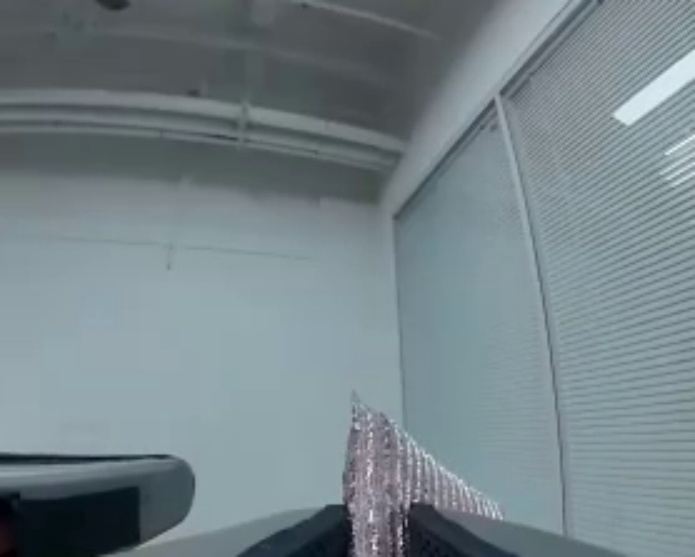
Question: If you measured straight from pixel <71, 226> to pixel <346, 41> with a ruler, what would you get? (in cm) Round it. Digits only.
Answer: 205

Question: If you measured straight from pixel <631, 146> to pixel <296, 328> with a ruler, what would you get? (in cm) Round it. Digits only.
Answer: 179

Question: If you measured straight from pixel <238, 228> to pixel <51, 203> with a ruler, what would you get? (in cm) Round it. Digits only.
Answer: 120

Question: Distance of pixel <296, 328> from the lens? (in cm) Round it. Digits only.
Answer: 214

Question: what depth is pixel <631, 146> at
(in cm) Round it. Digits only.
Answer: 82

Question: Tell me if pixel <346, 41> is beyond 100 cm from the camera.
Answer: yes

